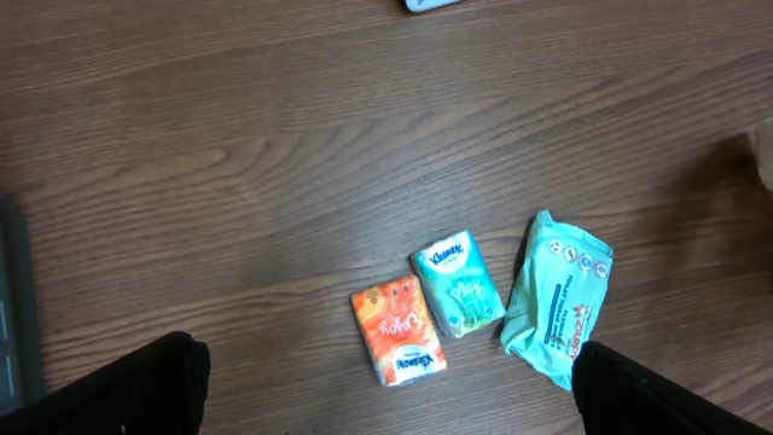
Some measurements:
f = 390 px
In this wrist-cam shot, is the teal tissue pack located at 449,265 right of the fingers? Yes
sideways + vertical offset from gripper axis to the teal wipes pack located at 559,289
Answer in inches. 5.4 in to the right, 4.6 in down
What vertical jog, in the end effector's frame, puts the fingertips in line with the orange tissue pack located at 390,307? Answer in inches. 4.6 in down
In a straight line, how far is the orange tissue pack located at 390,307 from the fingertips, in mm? 200 mm
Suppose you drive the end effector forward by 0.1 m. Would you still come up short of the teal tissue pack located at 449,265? Yes
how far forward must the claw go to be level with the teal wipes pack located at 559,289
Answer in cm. 18.6 cm
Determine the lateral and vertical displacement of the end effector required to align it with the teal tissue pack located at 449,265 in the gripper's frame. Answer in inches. 1.9 in to the right, 3.7 in down
